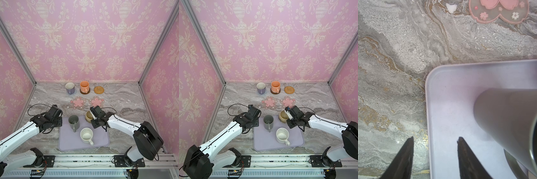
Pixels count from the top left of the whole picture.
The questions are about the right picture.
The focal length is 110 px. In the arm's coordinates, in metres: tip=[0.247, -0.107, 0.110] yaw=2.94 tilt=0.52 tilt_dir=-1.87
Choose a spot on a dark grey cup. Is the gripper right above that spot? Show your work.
Dark grey cup: pixel (516, 114)
Spot straight below the gripper: (431, 115)
Gap right in the image ≈ 0.079 m
Gap up in the image ≈ 0.022 m
Image right, in the arm's axes = (cos(yaw), sin(yaw)) = (cos(2.94), sin(2.94)) = (-0.980, 0.200)
Image up, in the arm's axes = (-sin(yaw), cos(yaw)) = (-0.200, -0.980)
Move = gap right * image right + gap up * image up = 0.079 * (-0.980, 0.200) + 0.022 * (-0.200, -0.980) = (-0.082, -0.006) m
Goal = tip + move = (0.247, -0.107) + (-0.082, -0.006) = (0.165, -0.113) m
Length of the move = sqrt((-0.082)^2 + (-0.006)^2) = 0.082 m
Lined up (within 0.02 m)? 0.082 >= 0.02, so no
